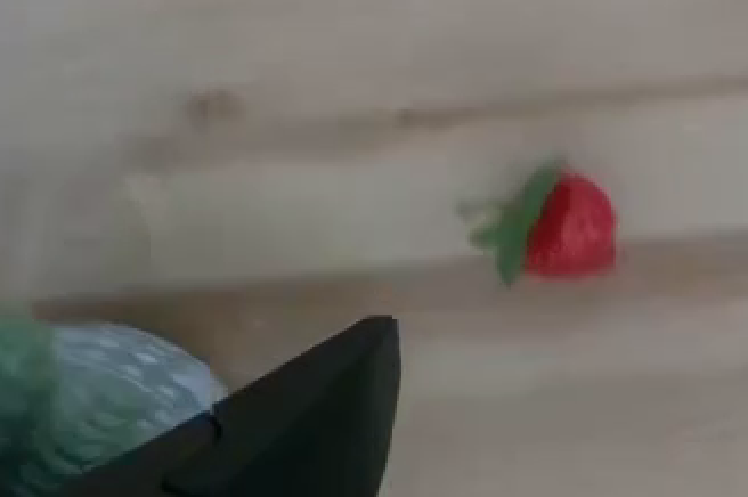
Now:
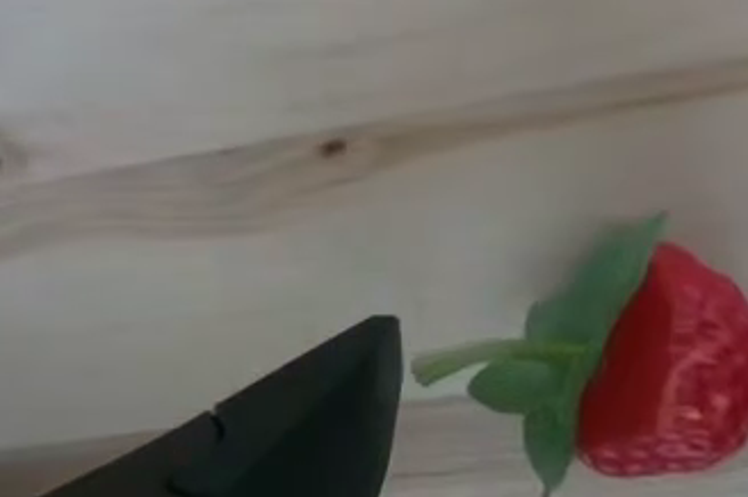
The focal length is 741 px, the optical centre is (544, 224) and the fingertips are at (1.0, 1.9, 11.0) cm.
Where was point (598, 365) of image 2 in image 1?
[538, 218]
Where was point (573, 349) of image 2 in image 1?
[522, 218]
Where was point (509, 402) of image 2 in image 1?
[489, 243]
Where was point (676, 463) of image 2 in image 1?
[573, 264]
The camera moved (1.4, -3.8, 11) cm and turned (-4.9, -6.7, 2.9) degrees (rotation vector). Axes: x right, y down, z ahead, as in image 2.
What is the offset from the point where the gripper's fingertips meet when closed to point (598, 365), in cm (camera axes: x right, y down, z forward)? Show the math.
Match in image 1: (538, 218)
Lens distortion: small
Without the rotation = (538, 218) rotated by (4.9, 6.7, -2.9) degrees = (623, 152)
Disparity in y = 152 - 365 = -213 px
Pixels from centre = 152 - 224 = -72 px
Depth = (focal length * move down - pixels from centre * move ahead) / disparity = (741 * (-3.8) - (-72) * 11) / (-213) = (-2815.8 - (-792)) / (-213) = -2023.8 / (-213) = 9.5 cm
Right of the camera = (x - centre x) * depth / focal length = (598 - 544) * 9.5 / 741 = 0.7 cm
Down from the camera = (y - centre y) * depth / focal length = (365 - 224) * 9.5 / 741 = 1.8 cm
Offset = (right, down, depth) - fingertips = (0.7, 1.8, 9.5) - (1.0, 1.9, 11.0) = (-0.3, -0.1, -1.5) cm
Between the fingers? yes
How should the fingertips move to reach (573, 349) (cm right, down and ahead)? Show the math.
Match in image 1: (522, 218)
Lens distortion: small
Without the rotation = (522, 218) rotated by (4.9, 6.7, -2.9) degrees = (607, 153)
Disparity in y = 153 - 349 = -196 px
Pixels from centre = 153 - 224 = -71 px
Depth = (focal length * move down - pixels from centre * move ahead) / disparity = (741 * (-3.8) - (-71) * 11) / (-196) = (-2815.8 - (-781)) / (-196) = -2034.8 / (-196) = 10.4 cm
Right of the camera = (x - centre x) * depth / focal length = (573 - 544) * 10.4 / 741 = 0.4 cm
Down from the camera = (y - centre y) * depth / focal length = (349 - 224) * 10.4 / 741 = 1.8 cm
Offset = (right, down, depth) - fingertips = (0.4, 1.8, 10.4) - (1.0, 1.9, 11.0) = (-0.6, -0.1, -0.6) cm
Between the fingers? yes
